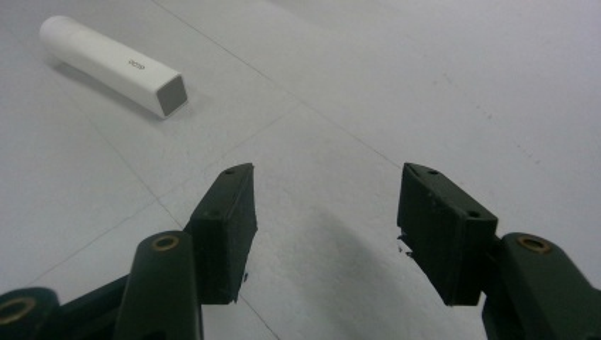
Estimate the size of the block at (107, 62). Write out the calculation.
Actual size ≈ 9.1 cm
Endpoints: (40, 27), (184, 103)
Apparent size = √((184 − 40)² + (103 − 27)²) = 163 px
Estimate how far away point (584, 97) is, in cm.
19.4
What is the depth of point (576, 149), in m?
0.166
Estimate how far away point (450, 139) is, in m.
0.165
